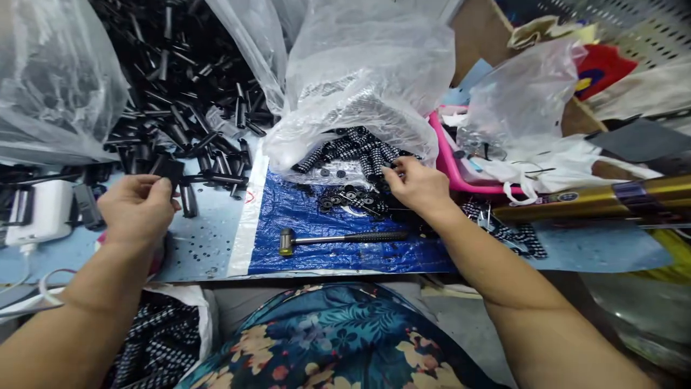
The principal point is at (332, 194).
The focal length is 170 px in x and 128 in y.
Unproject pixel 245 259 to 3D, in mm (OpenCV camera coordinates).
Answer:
(-159, 156, 306)

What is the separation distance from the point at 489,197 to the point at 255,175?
541 millimetres

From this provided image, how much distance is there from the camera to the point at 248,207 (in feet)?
1.101

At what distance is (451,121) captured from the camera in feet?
1.365

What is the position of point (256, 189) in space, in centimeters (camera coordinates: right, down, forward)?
(-16.4, -1.4, 35.9)

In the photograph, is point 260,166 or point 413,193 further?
point 260,166

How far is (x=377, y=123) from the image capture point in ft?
0.626

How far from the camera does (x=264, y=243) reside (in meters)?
0.321

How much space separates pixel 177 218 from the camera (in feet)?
1.088

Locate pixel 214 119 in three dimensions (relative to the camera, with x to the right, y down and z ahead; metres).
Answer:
(-0.301, -0.249, 0.424)

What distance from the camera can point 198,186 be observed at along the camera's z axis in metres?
0.363

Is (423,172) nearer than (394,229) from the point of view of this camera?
Yes

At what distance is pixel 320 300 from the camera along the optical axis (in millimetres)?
287

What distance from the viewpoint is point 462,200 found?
1.271ft

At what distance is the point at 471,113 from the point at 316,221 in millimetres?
496

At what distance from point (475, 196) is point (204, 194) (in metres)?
0.605

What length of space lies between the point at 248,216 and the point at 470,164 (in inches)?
18.52

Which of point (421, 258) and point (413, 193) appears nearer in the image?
point (413, 193)

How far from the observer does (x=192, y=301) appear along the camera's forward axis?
0.938 ft

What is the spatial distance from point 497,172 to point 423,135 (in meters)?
0.204

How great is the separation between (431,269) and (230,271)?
1.232ft
